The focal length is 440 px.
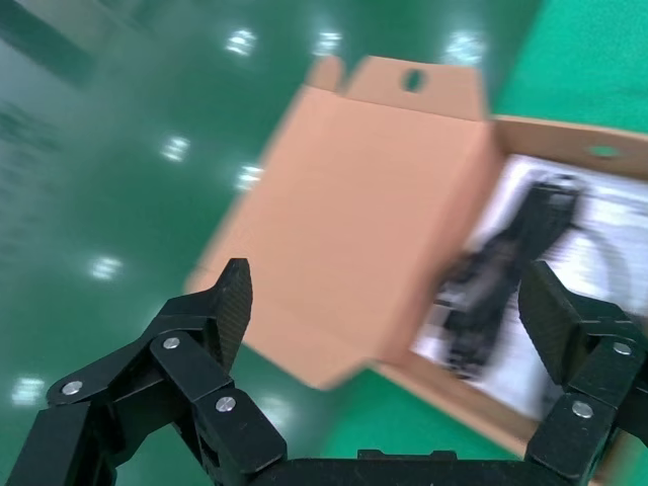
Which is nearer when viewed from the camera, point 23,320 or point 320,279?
point 320,279

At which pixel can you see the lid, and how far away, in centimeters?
(367, 222), 37.8 centimeters

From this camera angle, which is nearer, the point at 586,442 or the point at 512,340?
the point at 586,442

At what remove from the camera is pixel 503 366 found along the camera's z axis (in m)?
0.320

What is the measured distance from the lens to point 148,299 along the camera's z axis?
0.581 m

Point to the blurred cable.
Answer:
(503, 269)

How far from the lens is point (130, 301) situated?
1.968ft

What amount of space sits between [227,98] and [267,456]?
24.77 inches

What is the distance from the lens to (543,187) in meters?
0.351

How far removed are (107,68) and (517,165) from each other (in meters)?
0.825

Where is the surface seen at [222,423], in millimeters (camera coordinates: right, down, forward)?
(-19, 34, 83)

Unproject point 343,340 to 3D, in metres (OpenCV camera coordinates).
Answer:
(0.017, 0.080, 0.358)

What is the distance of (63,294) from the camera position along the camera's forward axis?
27.37 inches

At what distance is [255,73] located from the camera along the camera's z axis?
626mm

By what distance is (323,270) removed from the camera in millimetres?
387

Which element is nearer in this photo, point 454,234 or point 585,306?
point 585,306

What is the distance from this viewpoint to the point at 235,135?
1.976 feet

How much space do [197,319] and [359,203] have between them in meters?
0.282

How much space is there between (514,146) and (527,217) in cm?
6.4
